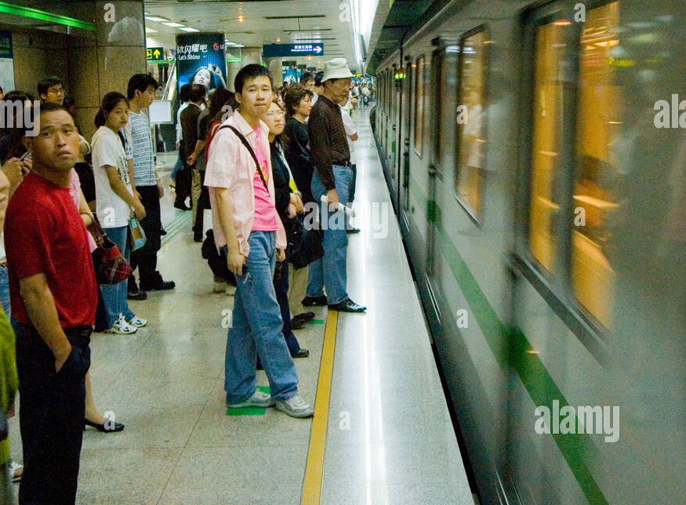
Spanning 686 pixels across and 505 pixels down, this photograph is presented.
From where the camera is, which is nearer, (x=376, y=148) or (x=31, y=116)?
(x=31, y=116)

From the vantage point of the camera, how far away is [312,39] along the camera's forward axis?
30.1 m

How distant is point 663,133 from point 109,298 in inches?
205

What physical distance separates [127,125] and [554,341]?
4627mm

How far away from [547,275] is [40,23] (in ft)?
36.6

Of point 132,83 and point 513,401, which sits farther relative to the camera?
point 132,83

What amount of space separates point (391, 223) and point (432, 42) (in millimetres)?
5633

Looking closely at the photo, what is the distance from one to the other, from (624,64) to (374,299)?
18.5ft

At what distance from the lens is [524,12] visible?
11.2 ft

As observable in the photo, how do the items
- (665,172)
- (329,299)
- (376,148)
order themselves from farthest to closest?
(376,148) → (329,299) → (665,172)

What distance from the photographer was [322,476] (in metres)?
4.18

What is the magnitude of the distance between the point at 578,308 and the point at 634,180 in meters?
0.65

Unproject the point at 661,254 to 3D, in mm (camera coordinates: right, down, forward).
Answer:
(717, 4, 1934)

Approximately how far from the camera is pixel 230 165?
4.59m

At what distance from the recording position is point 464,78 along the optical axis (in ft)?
16.9

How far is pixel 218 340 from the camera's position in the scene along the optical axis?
257 inches

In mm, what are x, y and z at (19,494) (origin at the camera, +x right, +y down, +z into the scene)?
(-1309, 978, 3475)

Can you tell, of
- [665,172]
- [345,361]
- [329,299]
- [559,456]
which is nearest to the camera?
[665,172]

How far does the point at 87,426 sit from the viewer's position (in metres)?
4.85

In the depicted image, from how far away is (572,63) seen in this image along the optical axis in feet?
9.07

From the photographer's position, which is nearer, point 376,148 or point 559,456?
point 559,456

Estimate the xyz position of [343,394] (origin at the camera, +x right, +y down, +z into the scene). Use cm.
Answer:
(0, 89, 534)

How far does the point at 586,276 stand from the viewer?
8.50 ft
